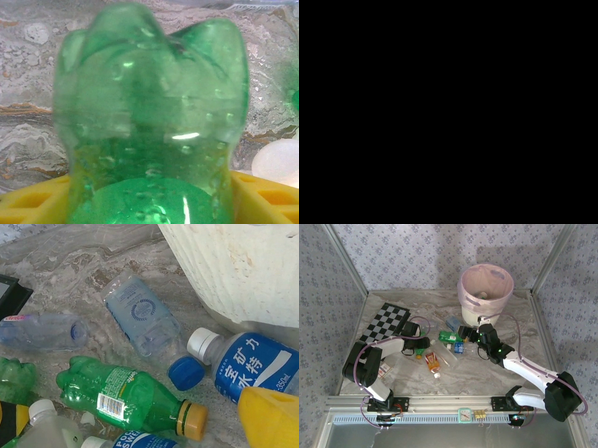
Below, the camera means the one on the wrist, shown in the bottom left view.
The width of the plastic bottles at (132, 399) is 5.5 centimeters.
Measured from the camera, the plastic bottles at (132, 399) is 22.2 centimeters away.
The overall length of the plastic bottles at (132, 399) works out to 16.0 centimeters.
